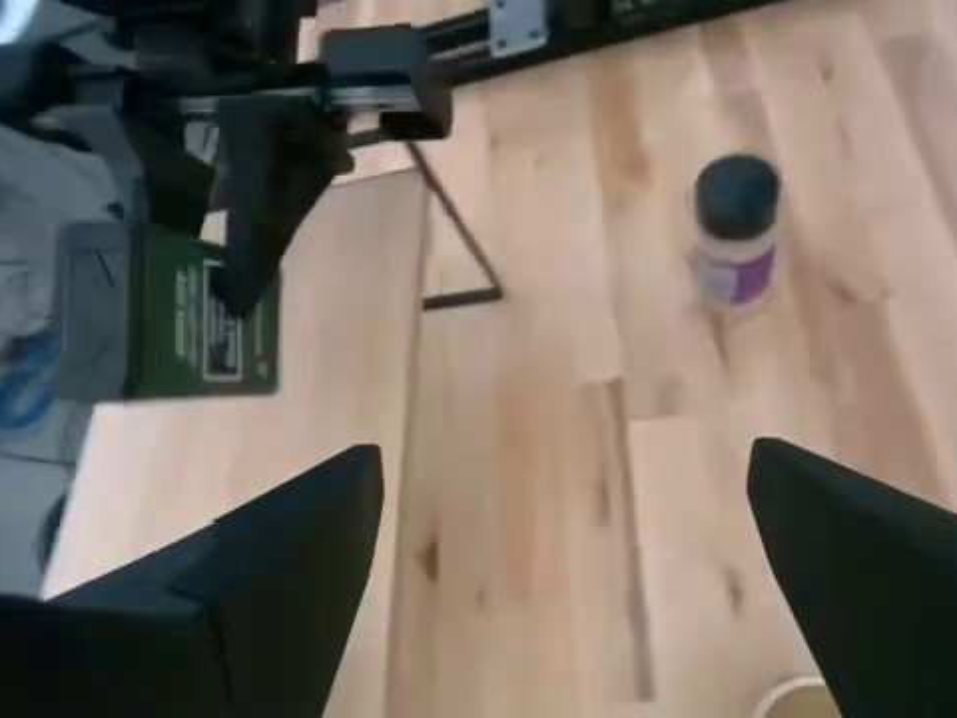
Turn this picture through a full turn: is the tin located at column 200, row 316 then on the right or left of it?
left
Starting from the centre of the picture, which direction leads toward the tin located at column 200, row 316, right or left?
left
Suppose the planner mirrors the frame horizontally. Which side, left or right, holds the dark-lidded jar located at column 734, row 228?
left
